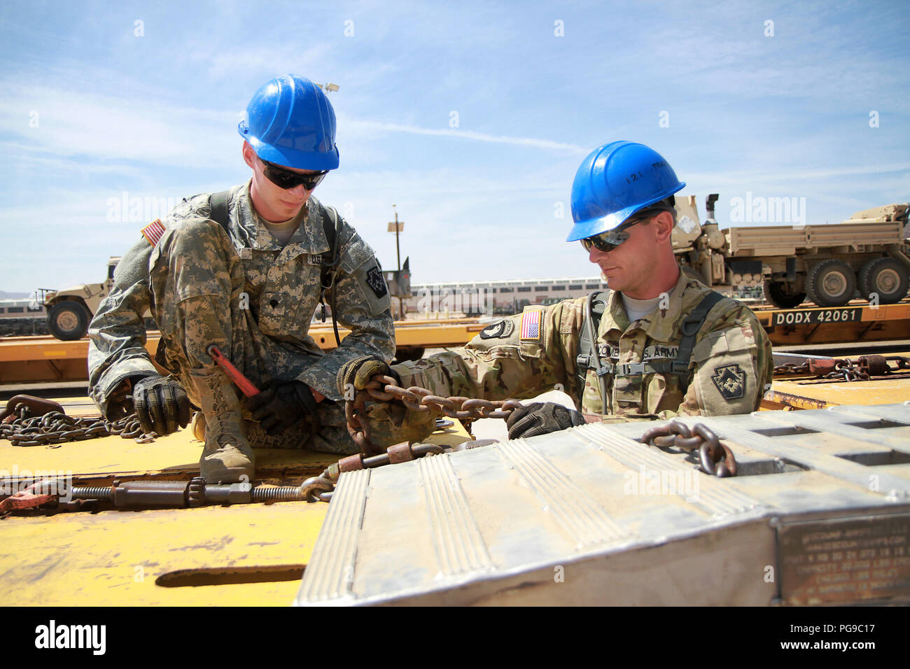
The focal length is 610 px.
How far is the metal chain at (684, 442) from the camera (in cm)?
108.3
